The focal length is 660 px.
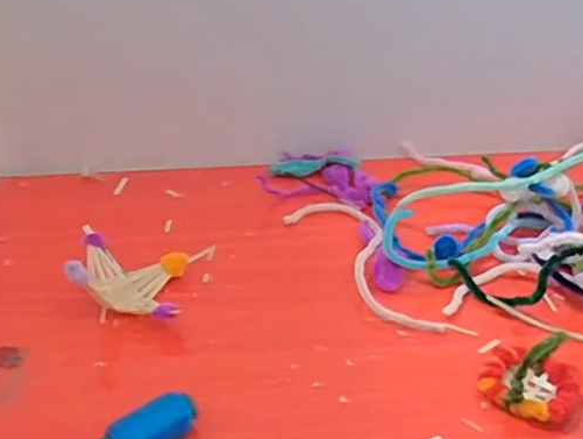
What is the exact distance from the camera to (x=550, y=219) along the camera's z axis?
1.882 ft

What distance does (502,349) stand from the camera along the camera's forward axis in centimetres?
44.0

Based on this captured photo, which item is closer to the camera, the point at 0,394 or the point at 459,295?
the point at 0,394

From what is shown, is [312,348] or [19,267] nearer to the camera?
[312,348]

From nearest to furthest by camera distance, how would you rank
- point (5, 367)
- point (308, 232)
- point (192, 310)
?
point (5, 367)
point (192, 310)
point (308, 232)

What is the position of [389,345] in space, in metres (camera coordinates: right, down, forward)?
(0.069, 0.089, 0.462)

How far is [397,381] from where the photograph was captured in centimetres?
43.4

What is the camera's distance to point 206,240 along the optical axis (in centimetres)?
58.9

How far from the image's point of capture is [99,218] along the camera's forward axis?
0.609 meters

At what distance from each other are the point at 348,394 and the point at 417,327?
0.255 feet

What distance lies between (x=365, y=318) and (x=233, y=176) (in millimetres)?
245

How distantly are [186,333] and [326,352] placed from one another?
4.19 inches

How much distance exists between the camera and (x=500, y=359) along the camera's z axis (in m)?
0.438

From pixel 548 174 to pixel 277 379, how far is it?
29.0 cm

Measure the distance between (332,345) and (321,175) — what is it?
236 mm

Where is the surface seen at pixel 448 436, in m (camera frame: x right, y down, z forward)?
(0.095, 0.132, 0.396)

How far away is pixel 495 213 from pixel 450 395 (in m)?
0.191

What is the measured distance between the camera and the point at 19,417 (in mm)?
422

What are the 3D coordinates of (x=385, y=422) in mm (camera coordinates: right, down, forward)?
(59, 126, 407)

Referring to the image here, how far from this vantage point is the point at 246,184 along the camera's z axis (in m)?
0.651

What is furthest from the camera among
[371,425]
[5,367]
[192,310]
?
[192,310]

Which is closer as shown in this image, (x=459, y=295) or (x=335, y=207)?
(x=459, y=295)

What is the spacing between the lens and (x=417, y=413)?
0.413 metres
